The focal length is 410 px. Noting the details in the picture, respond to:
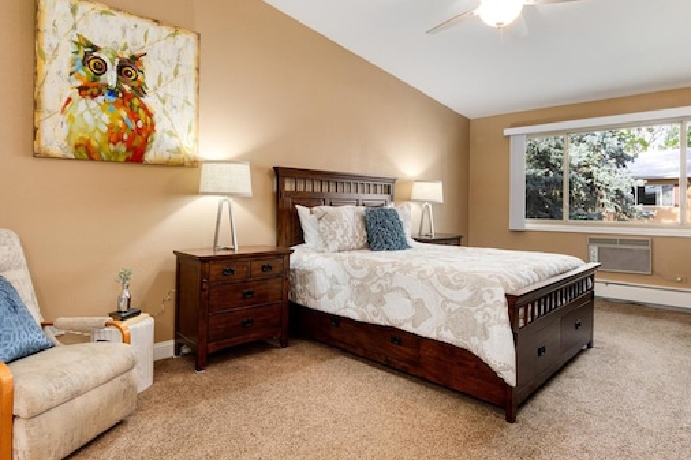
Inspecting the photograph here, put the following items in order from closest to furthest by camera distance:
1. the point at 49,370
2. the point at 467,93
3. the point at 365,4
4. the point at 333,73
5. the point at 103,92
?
1. the point at 49,370
2. the point at 103,92
3. the point at 365,4
4. the point at 333,73
5. the point at 467,93

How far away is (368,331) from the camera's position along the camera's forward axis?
314 cm

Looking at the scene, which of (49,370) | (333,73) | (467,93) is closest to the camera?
(49,370)

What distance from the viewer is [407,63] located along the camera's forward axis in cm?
486

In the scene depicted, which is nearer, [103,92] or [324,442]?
[324,442]

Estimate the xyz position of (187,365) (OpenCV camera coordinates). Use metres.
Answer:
(-1.19, 1.01, 3.15)

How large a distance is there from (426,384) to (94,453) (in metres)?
1.91

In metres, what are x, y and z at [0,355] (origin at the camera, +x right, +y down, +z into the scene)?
(-1.59, 0.58, 1.93)

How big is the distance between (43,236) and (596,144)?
6.18 metres

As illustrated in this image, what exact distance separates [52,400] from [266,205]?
241 centimetres

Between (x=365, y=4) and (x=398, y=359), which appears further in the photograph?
(x=365, y=4)

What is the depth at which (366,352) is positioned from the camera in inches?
125

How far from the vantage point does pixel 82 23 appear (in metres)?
2.79

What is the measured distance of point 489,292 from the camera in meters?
2.40

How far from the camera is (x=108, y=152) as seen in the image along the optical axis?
9.69ft

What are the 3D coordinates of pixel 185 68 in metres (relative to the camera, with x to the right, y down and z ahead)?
(-1.31, -1.32, 3.31)

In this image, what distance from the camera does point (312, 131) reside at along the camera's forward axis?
4.33 m

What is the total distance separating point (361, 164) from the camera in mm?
4865

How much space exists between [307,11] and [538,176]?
13.5ft

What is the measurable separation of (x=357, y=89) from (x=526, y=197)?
3.18m

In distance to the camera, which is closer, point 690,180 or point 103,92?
point 103,92

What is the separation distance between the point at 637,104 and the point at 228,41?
16.0ft

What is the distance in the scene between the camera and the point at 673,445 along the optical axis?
209cm
